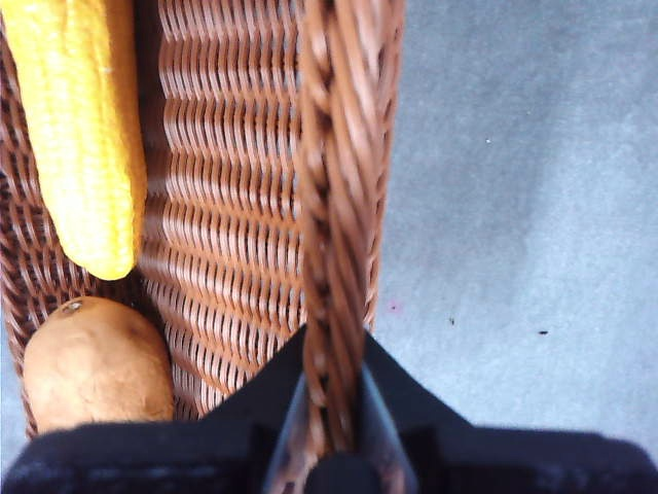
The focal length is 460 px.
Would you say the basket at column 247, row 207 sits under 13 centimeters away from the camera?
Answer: no
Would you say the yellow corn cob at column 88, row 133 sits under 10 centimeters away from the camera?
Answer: no
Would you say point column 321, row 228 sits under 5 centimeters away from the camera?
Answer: no
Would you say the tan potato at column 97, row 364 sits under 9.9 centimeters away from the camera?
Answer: no
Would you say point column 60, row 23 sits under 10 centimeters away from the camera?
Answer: no
